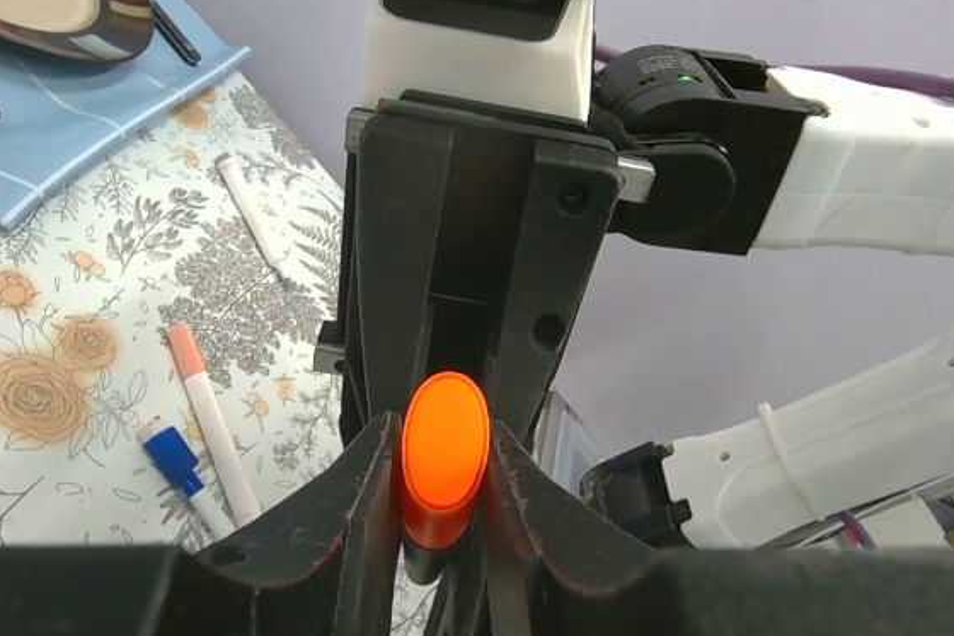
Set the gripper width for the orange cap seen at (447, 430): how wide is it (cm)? 1.5 centimeters.
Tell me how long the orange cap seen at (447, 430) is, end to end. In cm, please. 3.3 centimeters.
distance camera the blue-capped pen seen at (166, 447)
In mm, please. 309 millimeters.
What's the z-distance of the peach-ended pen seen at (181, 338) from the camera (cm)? 35.6 centimeters.
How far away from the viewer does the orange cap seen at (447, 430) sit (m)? 0.119 meters.
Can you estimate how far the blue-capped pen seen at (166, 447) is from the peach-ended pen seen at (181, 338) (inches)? 2.8 inches.
